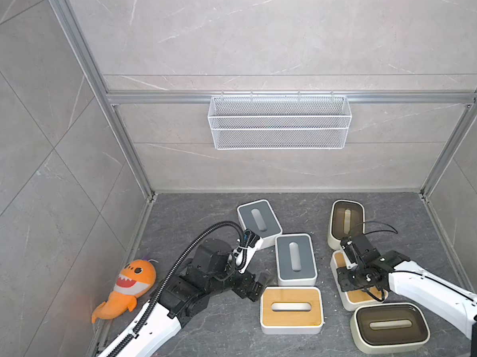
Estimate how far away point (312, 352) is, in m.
0.826
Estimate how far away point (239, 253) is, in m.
0.629
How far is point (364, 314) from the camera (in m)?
0.823
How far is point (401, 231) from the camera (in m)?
1.111
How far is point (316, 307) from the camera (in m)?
0.858
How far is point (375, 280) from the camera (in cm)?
62.4
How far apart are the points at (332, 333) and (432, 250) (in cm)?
49.5
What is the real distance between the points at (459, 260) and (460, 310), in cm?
71.4
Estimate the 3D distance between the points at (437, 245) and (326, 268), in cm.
42.9
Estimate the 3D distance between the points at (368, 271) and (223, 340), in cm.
48.0
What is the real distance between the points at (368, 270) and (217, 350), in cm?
49.2
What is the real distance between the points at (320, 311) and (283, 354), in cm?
15.9
